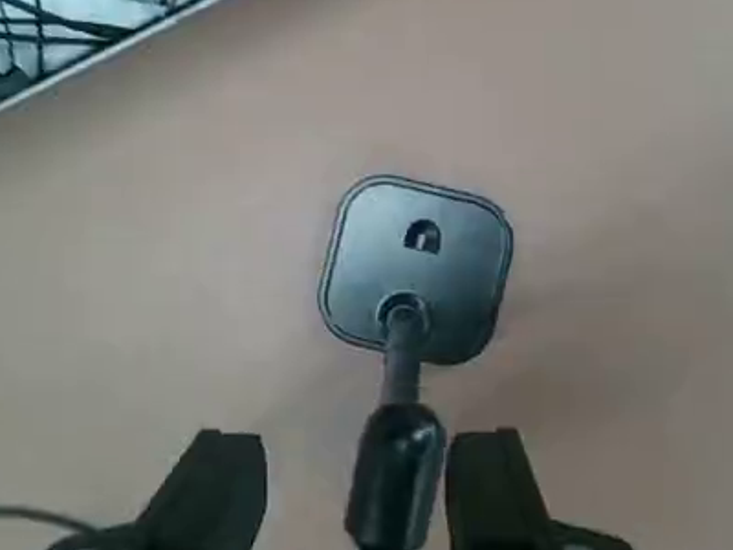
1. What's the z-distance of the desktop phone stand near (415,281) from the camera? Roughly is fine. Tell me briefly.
494 millimetres or so.
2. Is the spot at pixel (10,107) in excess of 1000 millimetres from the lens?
no
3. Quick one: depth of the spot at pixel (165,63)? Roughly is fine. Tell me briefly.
The camera is 517 millimetres from the spot at pixel (165,63).
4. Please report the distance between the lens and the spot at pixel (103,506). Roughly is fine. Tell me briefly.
The spot at pixel (103,506) sits about 527 millimetres away.
